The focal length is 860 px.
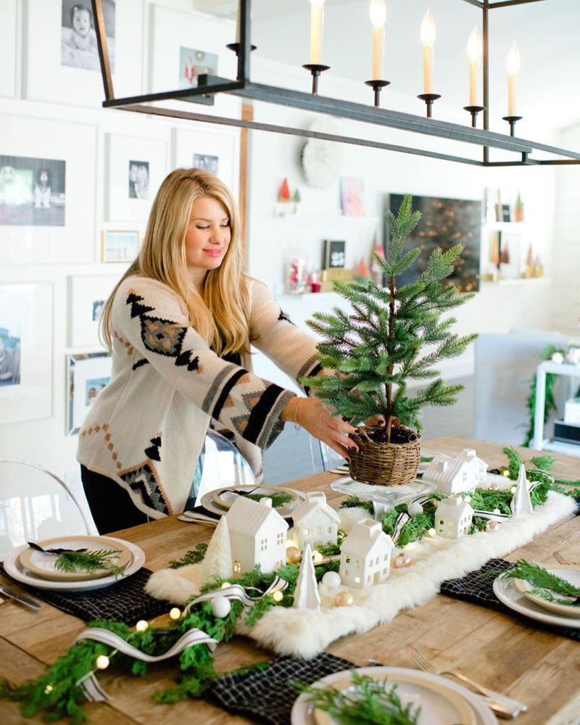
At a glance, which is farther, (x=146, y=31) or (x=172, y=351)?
(x=146, y=31)

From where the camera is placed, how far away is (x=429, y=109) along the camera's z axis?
1668 millimetres

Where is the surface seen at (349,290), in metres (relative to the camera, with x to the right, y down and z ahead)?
(0.11, -0.14, 1.65)

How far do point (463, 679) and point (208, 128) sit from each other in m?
3.97

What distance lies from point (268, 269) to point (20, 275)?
9.72 ft

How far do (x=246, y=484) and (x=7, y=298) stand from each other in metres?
2.07

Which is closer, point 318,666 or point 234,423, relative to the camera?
point 318,666

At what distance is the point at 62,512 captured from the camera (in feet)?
6.66

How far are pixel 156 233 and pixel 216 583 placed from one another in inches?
41.9

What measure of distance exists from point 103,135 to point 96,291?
75cm

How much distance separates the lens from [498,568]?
1621mm

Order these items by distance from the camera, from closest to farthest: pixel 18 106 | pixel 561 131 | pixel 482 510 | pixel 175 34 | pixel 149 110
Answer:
pixel 149 110 → pixel 482 510 → pixel 18 106 → pixel 175 34 → pixel 561 131

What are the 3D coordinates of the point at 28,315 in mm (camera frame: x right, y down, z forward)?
(-1192, -217, 3924)

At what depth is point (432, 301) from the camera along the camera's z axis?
166 cm

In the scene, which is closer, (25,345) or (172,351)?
(172,351)

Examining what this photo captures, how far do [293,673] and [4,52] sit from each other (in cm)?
331

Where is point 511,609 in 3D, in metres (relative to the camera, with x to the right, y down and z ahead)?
(0.37, 0.41, 1.43)

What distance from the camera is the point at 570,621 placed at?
136 cm

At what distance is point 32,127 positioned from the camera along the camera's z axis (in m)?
3.84

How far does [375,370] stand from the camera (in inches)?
63.8

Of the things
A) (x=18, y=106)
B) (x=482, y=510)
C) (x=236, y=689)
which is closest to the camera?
(x=236, y=689)

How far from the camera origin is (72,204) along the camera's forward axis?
4070 millimetres

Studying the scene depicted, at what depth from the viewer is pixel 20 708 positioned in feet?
3.59
